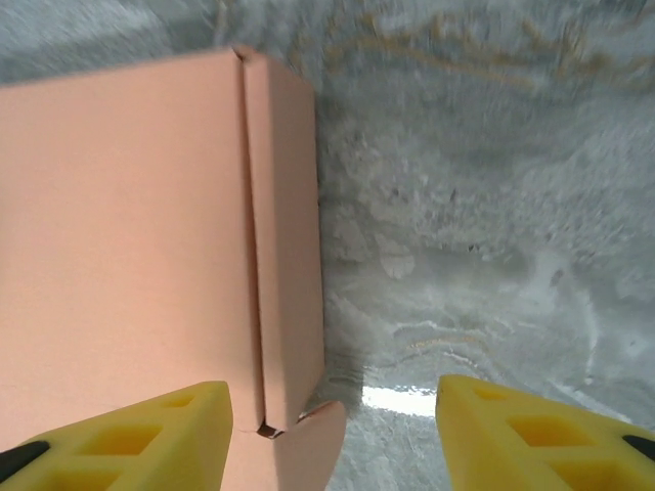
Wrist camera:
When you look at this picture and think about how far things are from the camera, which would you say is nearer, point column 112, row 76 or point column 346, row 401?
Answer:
point column 112, row 76
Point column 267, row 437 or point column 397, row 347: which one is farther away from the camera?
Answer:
point column 397, row 347
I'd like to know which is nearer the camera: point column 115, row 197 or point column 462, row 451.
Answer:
point column 462, row 451
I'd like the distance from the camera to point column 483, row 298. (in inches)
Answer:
5.1
